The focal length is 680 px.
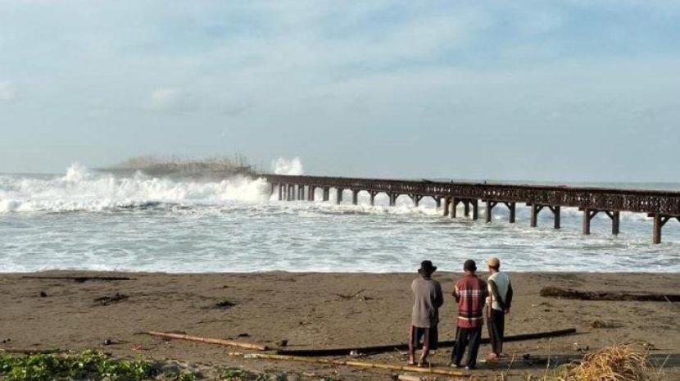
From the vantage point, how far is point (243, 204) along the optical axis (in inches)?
2480

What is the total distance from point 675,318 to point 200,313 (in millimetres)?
8877

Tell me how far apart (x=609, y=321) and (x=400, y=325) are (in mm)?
3781

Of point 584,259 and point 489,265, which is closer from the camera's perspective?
point 489,265

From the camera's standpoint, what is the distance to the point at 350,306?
13.5 meters

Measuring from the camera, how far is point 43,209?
4881 centimetres

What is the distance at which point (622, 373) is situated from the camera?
22.9 ft

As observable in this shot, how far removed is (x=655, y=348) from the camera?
9984mm

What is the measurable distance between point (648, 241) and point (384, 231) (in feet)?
40.1

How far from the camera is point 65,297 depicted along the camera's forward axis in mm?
14375

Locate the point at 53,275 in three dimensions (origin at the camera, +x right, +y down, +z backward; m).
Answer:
(-7.24, 2.15, -17.14)

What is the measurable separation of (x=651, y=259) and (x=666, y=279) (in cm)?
617

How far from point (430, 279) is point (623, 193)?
2656 cm

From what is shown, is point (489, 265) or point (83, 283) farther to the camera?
point (83, 283)

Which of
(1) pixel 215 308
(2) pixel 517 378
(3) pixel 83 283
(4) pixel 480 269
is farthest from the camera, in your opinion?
(4) pixel 480 269

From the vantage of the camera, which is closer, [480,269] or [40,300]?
[40,300]

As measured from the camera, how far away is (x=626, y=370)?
23.0 ft

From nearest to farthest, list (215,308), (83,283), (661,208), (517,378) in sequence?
(517,378) < (215,308) < (83,283) < (661,208)

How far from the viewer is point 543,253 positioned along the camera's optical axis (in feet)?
81.3

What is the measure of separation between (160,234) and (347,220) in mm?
13833

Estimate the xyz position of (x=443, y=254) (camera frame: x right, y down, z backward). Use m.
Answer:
(3.59, 2.22, -23.52)

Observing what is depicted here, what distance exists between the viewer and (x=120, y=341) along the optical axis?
10406 mm

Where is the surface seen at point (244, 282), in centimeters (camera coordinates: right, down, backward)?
(-234, 225, -1662)
